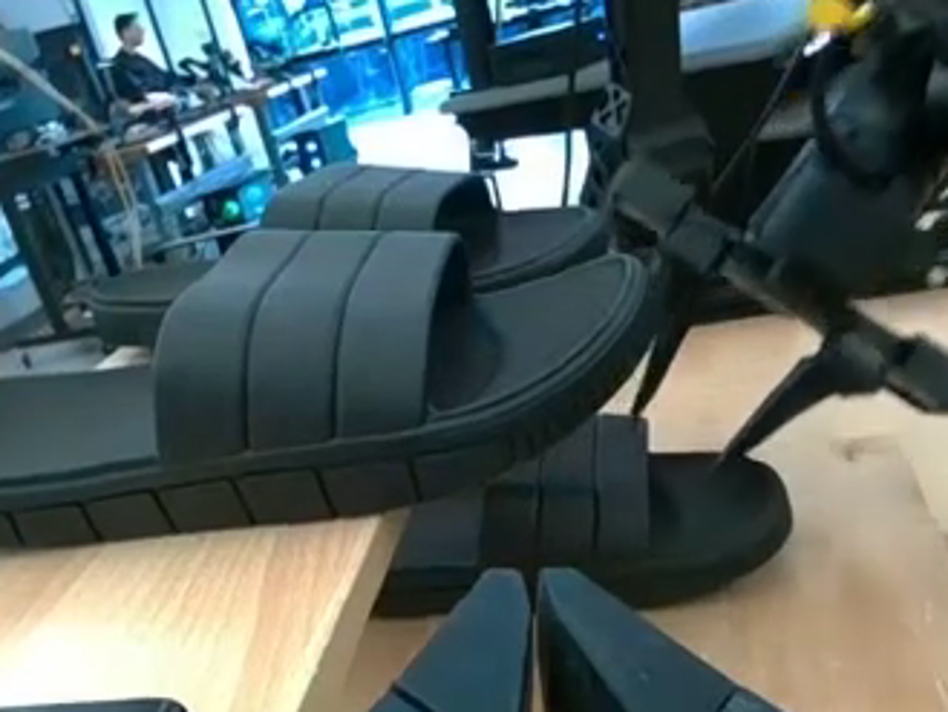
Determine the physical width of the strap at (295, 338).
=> 75mm
